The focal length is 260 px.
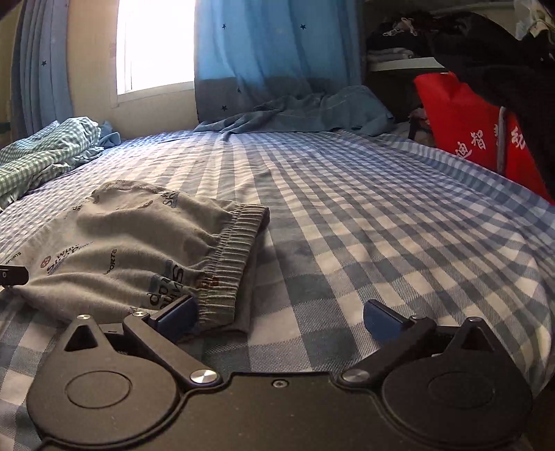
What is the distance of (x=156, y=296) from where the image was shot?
0.503 feet

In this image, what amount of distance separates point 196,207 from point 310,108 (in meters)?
1.240

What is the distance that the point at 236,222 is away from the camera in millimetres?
217

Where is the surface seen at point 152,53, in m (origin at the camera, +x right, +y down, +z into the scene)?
(-0.754, -1.096, 1.094)

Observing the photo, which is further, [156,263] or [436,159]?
[436,159]

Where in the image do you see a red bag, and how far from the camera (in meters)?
[476,128], 0.425 meters

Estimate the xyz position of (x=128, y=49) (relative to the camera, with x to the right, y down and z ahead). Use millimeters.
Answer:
(-913, -1133, 1032)

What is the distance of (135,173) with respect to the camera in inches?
20.27

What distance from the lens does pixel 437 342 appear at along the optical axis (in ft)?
0.249

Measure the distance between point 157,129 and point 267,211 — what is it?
4.498 ft

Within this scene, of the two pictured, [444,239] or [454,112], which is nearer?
[444,239]

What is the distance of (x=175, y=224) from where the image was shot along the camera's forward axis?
20.9 cm

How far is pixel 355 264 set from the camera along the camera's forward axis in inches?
8.14

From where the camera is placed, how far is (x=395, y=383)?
0.165ft

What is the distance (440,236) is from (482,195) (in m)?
0.258

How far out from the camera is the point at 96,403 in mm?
37

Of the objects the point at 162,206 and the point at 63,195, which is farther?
the point at 63,195

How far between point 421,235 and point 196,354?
24.2 cm
